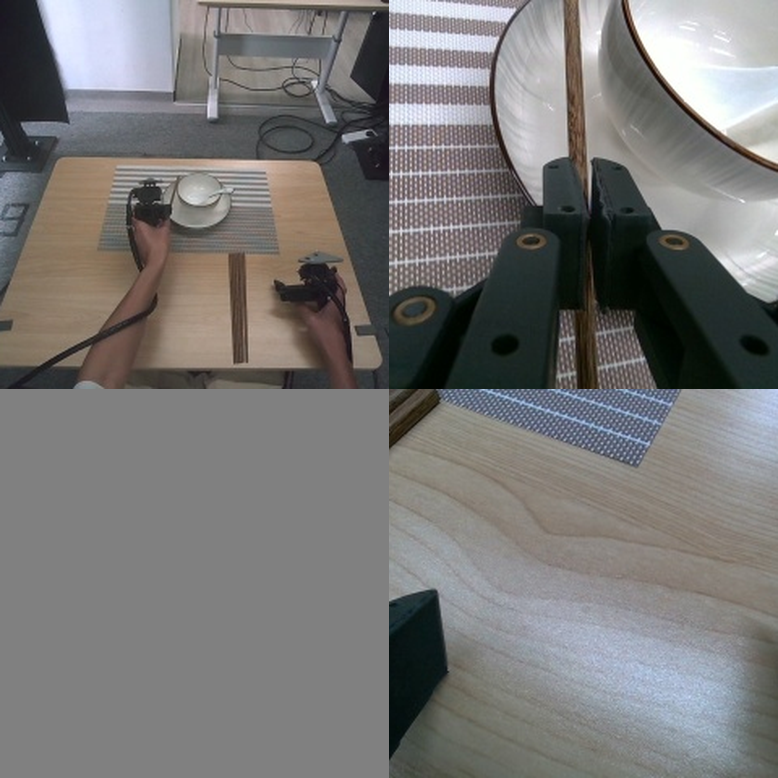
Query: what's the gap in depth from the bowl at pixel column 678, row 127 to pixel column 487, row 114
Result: The camera's distance to pixel column 487, row 114 is greater than its distance to the bowl at pixel column 678, row 127 by 0.06 meters.
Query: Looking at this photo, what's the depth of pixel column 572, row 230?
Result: The z-distance from the camera to pixel column 572, row 230 is 0.08 meters.
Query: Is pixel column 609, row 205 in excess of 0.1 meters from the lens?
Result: No.
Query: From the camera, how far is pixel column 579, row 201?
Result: The z-distance from the camera to pixel column 579, row 201 is 0.09 meters.
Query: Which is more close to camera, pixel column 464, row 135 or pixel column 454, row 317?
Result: Out of pixel column 464, row 135 and pixel column 454, row 317, closest to the camera is pixel column 454, row 317.
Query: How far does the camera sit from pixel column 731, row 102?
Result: Pixel column 731, row 102 sits 0.16 meters from the camera.
